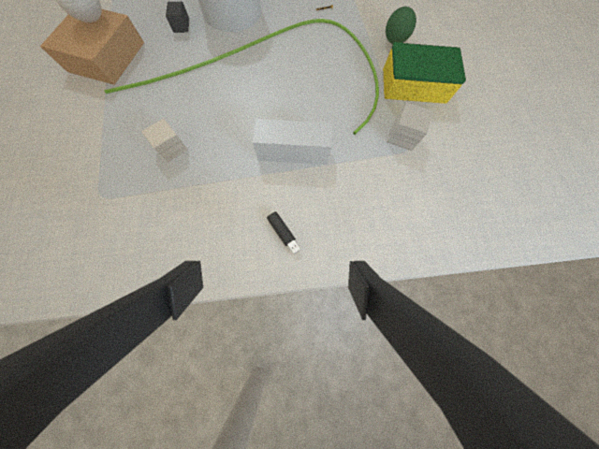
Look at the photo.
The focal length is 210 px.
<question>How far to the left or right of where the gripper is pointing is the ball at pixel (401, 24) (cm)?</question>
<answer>Something like 15.5cm right.</answer>
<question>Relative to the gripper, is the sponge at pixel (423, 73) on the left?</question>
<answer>No.</answer>
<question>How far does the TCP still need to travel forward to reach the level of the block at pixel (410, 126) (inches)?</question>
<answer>Roughly 4.8in ahead of the tips.</answer>
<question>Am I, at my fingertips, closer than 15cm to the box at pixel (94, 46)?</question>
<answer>No.</answer>
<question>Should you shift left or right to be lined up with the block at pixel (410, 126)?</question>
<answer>Easy: right.</answer>
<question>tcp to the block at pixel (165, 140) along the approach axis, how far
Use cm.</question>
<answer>About 11.4cm, forward only.</answer>
